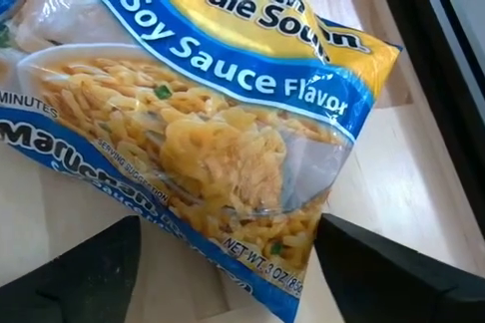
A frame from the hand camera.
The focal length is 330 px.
To point the jaws dead-on at the blue noodle packet at x=185, y=150, how much should they move horizontally and vertically in the tool frame? Tell me briefly.
=> Go 0.6 inches to the left and 1.3 inches up.
